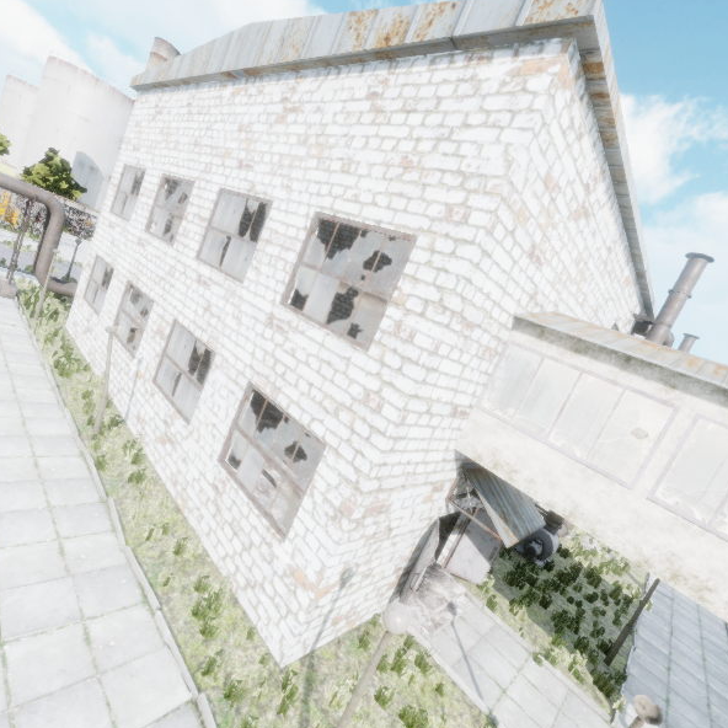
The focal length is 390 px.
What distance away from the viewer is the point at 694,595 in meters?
5.74

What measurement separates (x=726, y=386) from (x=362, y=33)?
8.92m

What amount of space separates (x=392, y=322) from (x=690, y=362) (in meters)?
5.22

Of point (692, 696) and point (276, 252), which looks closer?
point (276, 252)

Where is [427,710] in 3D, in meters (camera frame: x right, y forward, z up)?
(1.20, 7.40, -6.61)

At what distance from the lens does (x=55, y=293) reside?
20.3 metres

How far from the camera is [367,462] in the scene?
6528mm

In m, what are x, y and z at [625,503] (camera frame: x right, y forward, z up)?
(4.26, 6.42, -2.29)

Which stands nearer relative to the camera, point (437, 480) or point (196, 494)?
point (437, 480)

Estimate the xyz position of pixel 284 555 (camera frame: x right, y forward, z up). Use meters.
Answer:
(-1.50, 7.36, -3.62)

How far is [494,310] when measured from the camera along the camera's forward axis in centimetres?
716

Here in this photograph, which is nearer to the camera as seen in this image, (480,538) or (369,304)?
(480,538)

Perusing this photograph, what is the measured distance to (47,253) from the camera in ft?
63.4

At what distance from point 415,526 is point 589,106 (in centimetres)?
853

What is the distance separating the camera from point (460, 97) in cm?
654

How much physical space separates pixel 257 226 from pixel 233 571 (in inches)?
766

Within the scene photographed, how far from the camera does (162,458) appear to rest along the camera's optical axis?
35.5 ft

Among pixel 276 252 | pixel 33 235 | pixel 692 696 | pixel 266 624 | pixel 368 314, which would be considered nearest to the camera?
pixel 266 624

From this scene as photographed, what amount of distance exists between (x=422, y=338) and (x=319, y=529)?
3.82 m

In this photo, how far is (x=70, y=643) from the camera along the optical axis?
5.94 meters

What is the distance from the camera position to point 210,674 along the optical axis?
6.37 metres

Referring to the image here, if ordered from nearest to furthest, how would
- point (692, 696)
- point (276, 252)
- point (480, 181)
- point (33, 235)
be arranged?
point (480, 181) → point (276, 252) → point (692, 696) → point (33, 235)

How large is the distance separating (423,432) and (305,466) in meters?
8.09
